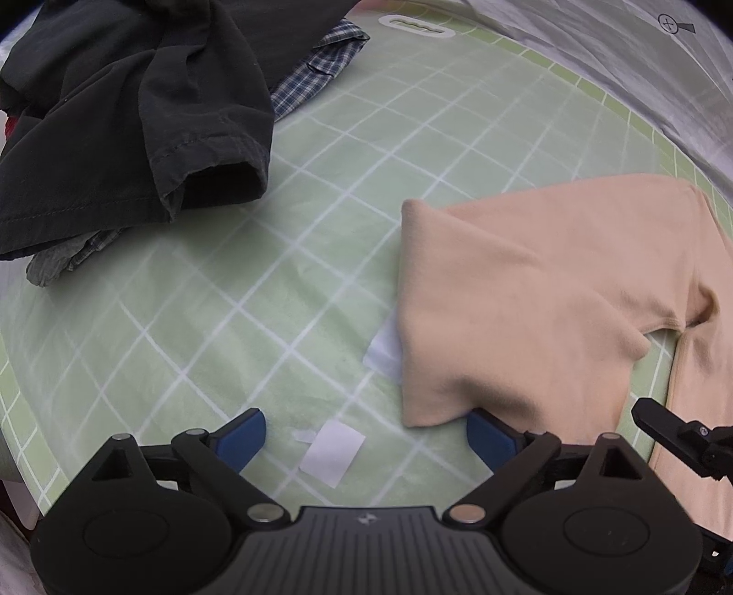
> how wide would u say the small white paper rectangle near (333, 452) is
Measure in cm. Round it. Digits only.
2
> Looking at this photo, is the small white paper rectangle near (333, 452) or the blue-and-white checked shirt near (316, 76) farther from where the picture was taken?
blue-and-white checked shirt
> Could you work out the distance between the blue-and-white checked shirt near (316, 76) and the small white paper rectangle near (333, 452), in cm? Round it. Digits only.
27
